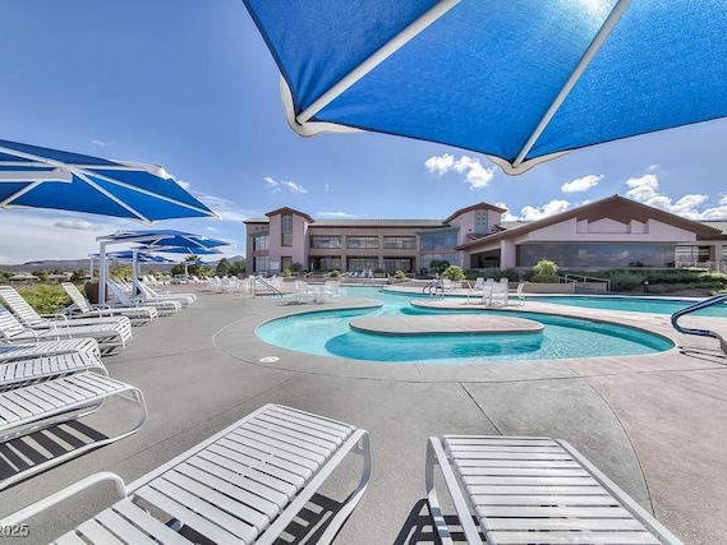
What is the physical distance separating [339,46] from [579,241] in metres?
28.7

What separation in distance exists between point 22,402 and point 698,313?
723 inches

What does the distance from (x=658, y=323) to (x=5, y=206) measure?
13.9m

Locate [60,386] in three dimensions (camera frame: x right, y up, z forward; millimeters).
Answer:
(-2739, -1029, 2870)

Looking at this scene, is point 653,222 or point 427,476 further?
point 653,222

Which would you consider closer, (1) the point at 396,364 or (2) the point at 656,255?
(1) the point at 396,364

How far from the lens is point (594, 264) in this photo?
25.1 meters

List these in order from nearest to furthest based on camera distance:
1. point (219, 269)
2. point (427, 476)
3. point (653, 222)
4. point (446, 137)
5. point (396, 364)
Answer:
1. point (427, 476)
2. point (446, 137)
3. point (396, 364)
4. point (653, 222)
5. point (219, 269)

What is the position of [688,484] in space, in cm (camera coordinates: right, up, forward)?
(219, -143, 213)

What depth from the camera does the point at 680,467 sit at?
2.32 meters

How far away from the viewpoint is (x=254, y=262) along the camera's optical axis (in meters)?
45.8

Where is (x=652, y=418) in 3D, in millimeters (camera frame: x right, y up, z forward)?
(2807, -1415, 3067)

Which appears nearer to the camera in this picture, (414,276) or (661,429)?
(661,429)

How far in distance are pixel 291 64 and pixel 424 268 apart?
135 ft

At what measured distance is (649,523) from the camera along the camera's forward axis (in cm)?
132

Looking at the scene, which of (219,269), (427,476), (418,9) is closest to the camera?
(418,9)

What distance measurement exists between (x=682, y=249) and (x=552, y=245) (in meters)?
12.2

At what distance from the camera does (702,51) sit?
198cm

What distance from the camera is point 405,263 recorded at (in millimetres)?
45923

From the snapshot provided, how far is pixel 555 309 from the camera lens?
37.5 ft

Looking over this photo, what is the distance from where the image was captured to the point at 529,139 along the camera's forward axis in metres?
2.73

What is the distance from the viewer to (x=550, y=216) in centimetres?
2426

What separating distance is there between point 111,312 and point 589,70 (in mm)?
9866
